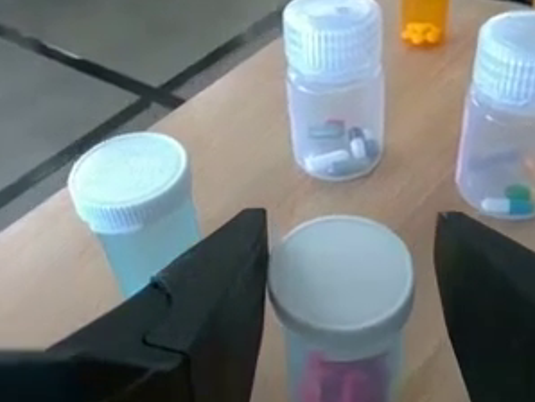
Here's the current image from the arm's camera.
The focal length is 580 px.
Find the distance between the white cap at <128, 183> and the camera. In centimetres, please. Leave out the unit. 12.4
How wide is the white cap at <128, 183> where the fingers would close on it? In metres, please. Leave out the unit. 0.026
